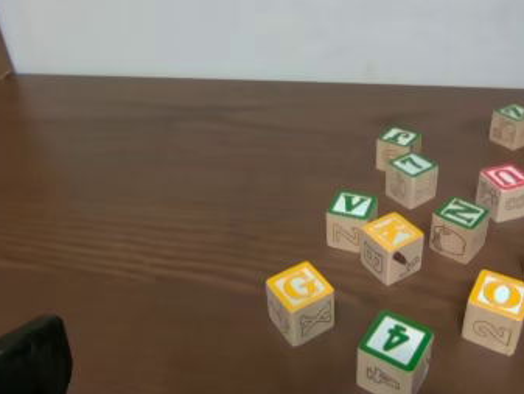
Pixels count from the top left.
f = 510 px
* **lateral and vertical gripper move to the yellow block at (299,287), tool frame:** 0.005 m left and 0.118 m down
